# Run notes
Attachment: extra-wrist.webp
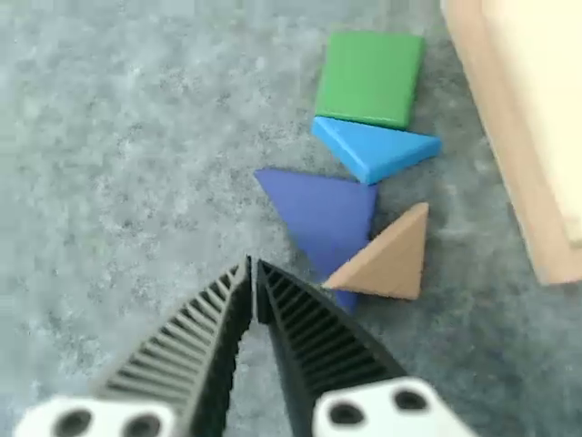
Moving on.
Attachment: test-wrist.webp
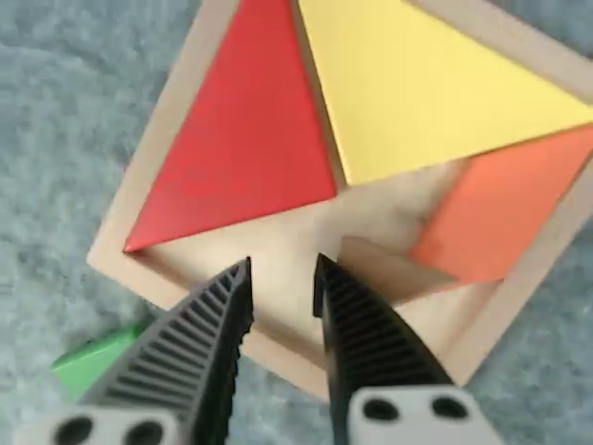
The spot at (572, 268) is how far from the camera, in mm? 124mm
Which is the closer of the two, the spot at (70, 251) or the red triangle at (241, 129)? The red triangle at (241, 129)
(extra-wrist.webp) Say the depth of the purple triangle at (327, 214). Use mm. 138mm
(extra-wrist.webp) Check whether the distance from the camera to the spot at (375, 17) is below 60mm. No
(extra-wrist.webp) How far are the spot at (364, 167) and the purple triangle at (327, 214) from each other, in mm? 19mm
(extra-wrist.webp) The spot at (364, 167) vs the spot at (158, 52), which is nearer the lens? The spot at (364, 167)
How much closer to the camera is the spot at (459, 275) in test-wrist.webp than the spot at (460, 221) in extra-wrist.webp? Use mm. 21mm
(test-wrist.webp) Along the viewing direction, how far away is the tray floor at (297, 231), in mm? 125mm
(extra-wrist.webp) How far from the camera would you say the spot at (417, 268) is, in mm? 131mm
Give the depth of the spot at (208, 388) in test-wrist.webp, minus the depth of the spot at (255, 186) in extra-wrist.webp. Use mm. -66mm
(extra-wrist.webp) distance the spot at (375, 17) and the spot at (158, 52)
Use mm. 82mm
